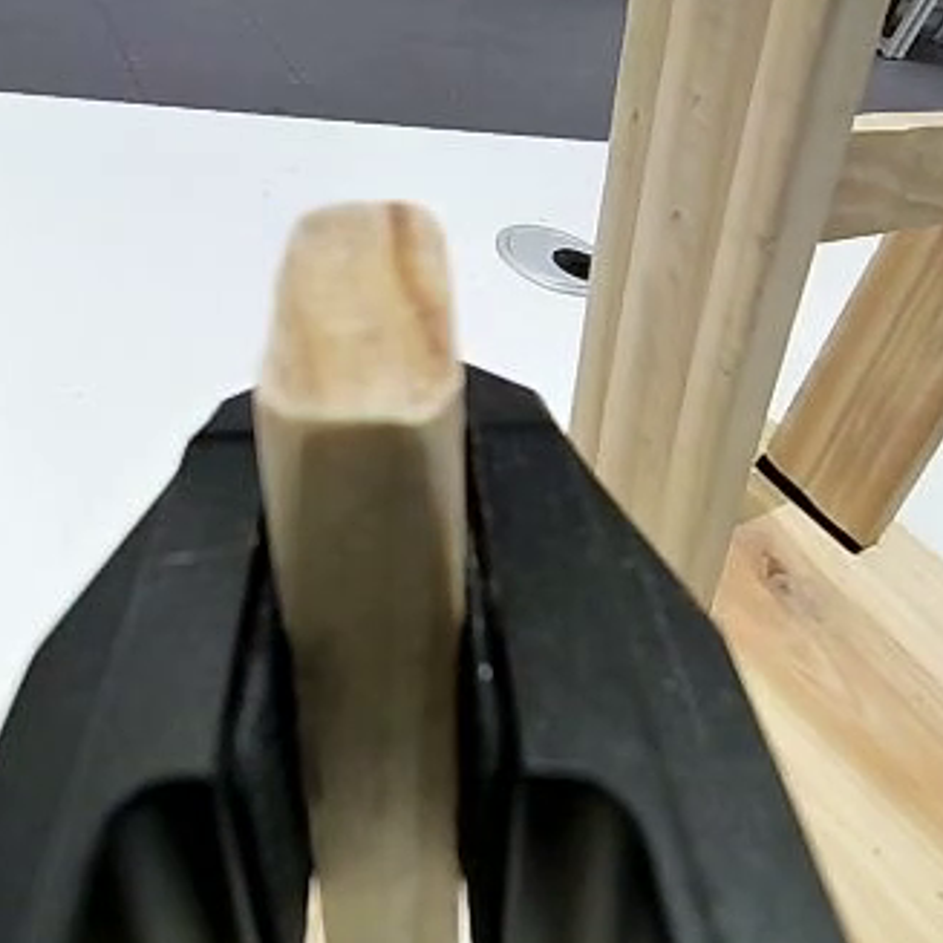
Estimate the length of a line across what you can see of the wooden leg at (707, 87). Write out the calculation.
Physical size: about 3.7 cm
Opposite edges: (623, 65), (849, 125)
Size in the image = sqrt((849 - 623)^2 + (125 - 65)^2) = 234 px
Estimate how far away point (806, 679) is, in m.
0.224
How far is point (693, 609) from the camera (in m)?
0.061
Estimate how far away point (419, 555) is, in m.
0.062
